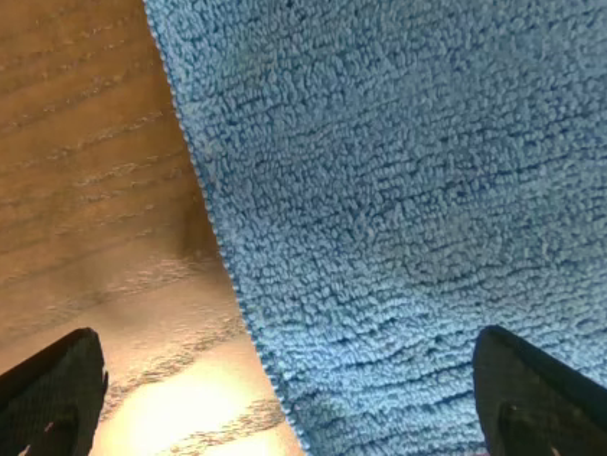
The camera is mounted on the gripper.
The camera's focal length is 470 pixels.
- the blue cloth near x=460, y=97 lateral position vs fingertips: Right by 0.04 m
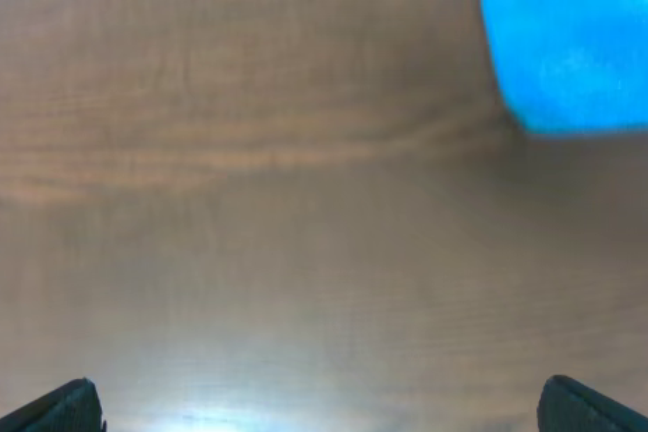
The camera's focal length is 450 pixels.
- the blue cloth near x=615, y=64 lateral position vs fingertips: Right by 0.21 m
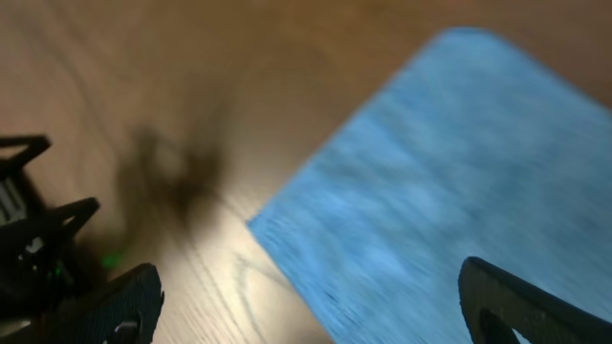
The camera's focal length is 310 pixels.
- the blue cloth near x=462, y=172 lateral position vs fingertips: Right by 0.15 m
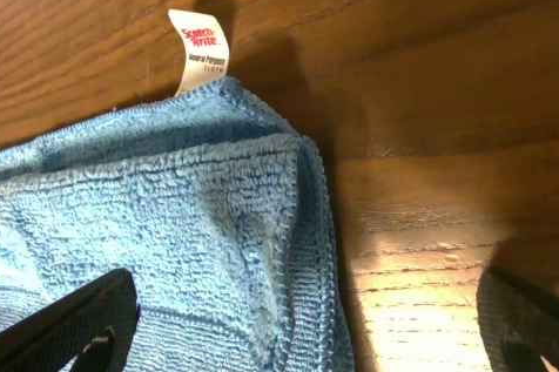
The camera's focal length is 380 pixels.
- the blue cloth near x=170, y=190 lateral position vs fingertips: Left by 0.04 m
